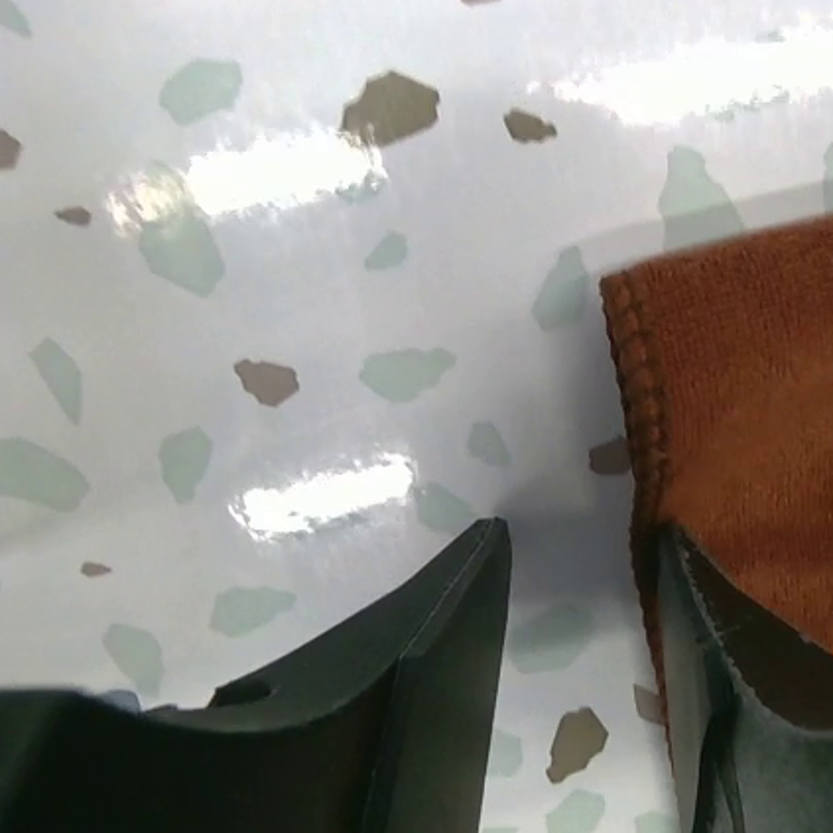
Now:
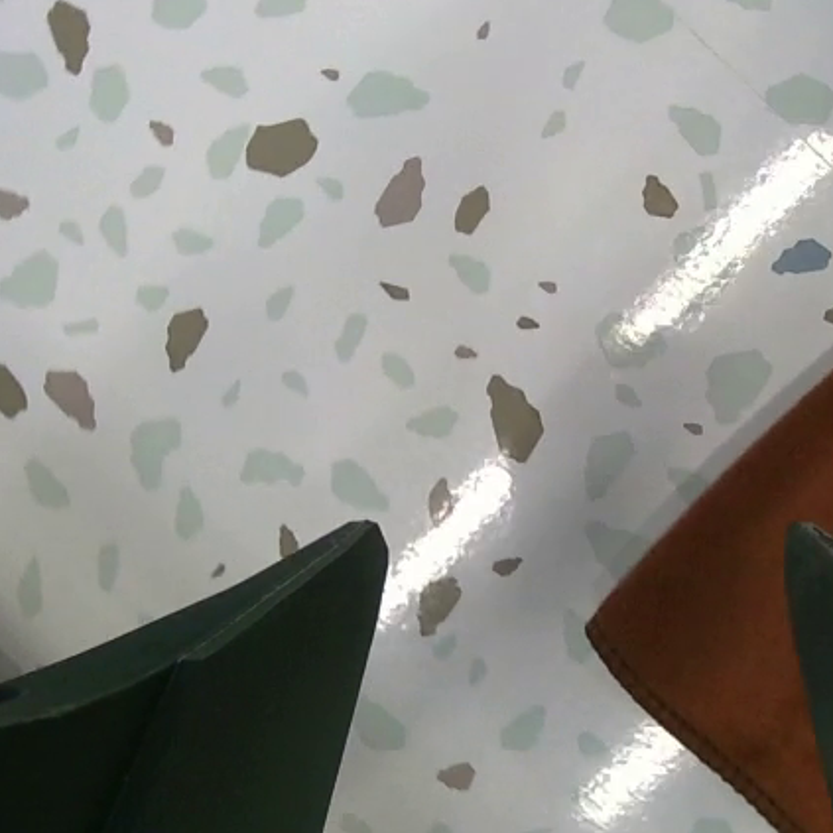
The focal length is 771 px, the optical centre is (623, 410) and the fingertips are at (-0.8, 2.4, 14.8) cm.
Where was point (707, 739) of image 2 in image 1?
[678, 517]
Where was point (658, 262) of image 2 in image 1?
out of view
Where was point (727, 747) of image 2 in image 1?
[702, 534]
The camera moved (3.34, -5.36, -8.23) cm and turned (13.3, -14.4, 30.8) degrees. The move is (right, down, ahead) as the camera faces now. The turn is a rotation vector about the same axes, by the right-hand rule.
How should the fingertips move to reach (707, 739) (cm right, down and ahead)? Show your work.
Match in image 1: (678, 517)
Lens distortion: small
Without the rotation = (678, 517) rotated by (-13.3, 14.4, -30.8) degrees = (986, 608)
Parallax in x = 986 - 707 = 279 px
Pixels from centre = 986 - 623 = 363 px
Depth = (focal length * move right - pixels from centre * move ahead) / parallax = (771 * 3.34 - 363 * (-8.23)) / 279 = (2575.14 - (-2987.49)) / 279 = 5562.63 / 279 = 19.9 cm
Right of the camera = (x - centre x) * depth / focal length = (707 - 623) * 19.9 / 771 = 2.2 cm
Down from the camera = (y - centre y) * depth / focal length = (739 - 410) * 19.9 / 771 = 8.5 cm
From the fingertips = (right, down, depth) - fingertips = (2.2, 8.5, 19.9) - (-0.8, 2.4, 14.8) = (3.0, 6.1, 5.1) cm
If I closed now, would that point be between the fingertips? no
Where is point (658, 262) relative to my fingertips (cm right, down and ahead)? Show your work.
Match in image 1: out of view, so can't triangulate
Depth ~ 21.2 cm
Right of the camera = (x - centre x) * depth / focal length = (658 - 623) * 21.2 / 771 = 1.0 cm
Down from the camera = (y - centre y) * depth / focal length = (262 - 410) * 21.2 / 771 = -4.1 cm
From the fingertips = (right, down, depth) - fingertips = (1.0, -4.1, 21.2) - (-0.8, 2.4, 14.8) = (1.8, -6.5, 6.4) cm
If I closed now, would that point be between the fingertips? no
